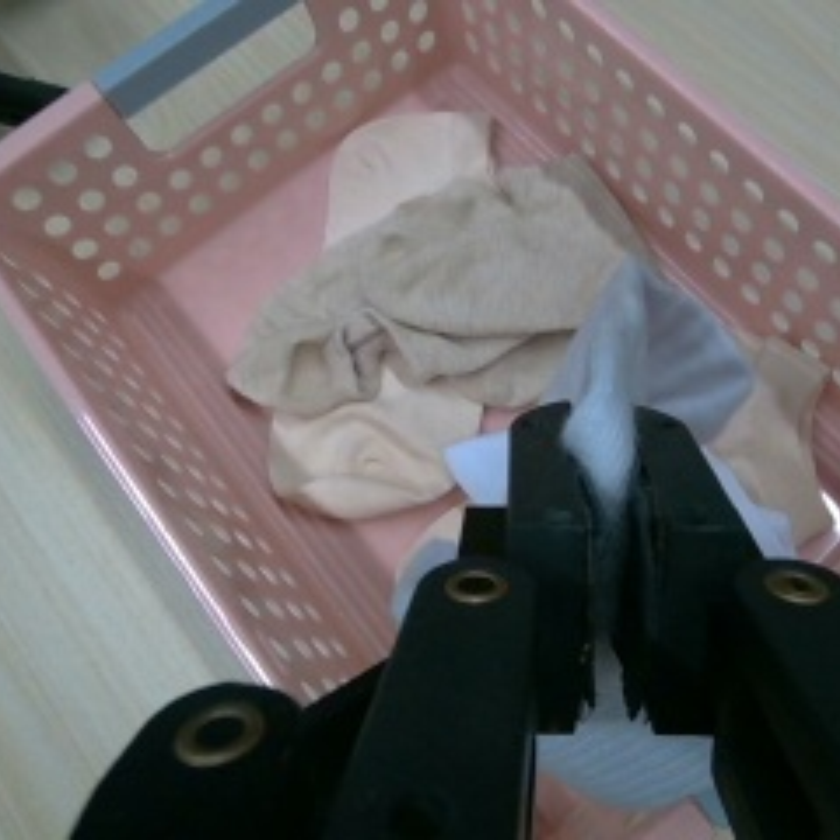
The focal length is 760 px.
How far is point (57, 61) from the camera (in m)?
0.373
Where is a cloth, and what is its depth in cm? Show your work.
Pixel: (449, 295)
Edges: (283, 411), (621, 212)
Size in pixels = sqrt((621 - 283)^2 + (411 - 212)^2) = 392 px
Actual size: about 15.2 cm
Distance from the camera = focal length * actual size / size in pixels = 760 * 15.2 / 392 = 29.5 cm
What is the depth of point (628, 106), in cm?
26.7
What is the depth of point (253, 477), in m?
0.293
